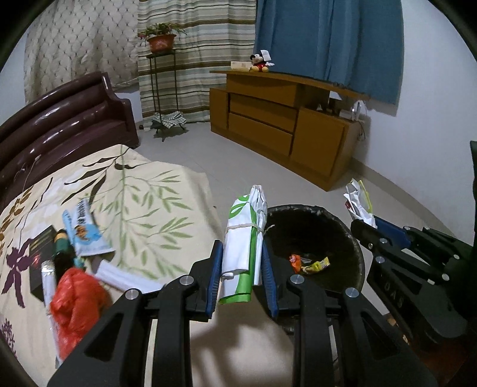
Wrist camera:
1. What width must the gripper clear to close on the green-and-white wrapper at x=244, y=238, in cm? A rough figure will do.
I'd estimate 2 centimeters.
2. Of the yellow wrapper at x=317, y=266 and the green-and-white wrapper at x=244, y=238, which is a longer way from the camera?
The yellow wrapper is farther.
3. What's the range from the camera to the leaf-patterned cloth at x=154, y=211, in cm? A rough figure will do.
19 centimeters or so.
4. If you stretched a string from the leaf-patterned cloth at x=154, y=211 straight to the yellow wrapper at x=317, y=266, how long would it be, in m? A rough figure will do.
About 0.31 meters apart.
